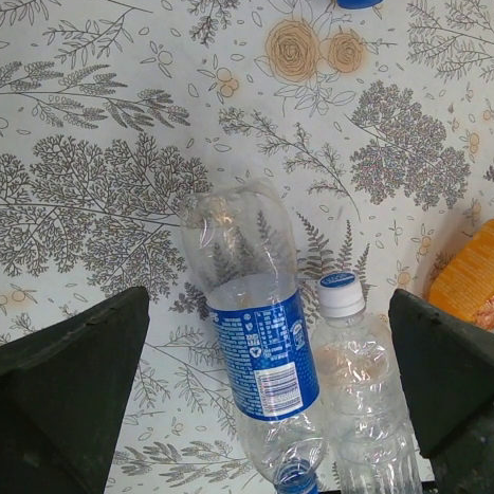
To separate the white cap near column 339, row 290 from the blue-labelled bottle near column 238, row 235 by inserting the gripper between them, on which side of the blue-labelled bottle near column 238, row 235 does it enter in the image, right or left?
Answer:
Right
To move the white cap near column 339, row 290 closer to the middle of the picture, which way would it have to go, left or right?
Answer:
Left
